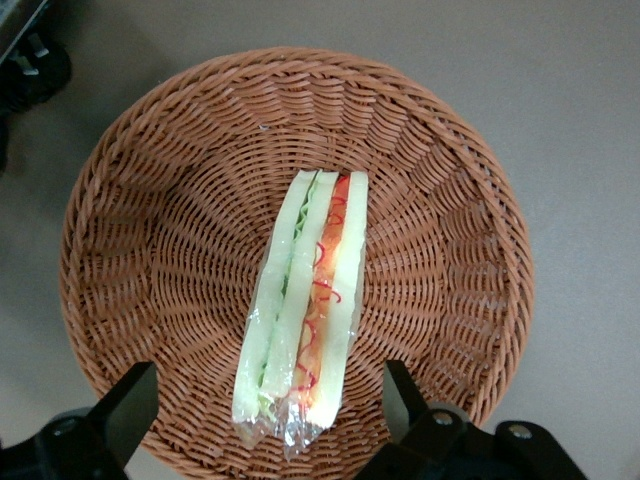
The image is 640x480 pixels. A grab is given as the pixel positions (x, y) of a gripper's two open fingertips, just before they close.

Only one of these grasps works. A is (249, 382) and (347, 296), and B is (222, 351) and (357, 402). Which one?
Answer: B

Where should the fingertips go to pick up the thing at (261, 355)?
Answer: [[228, 334], [366, 347]]

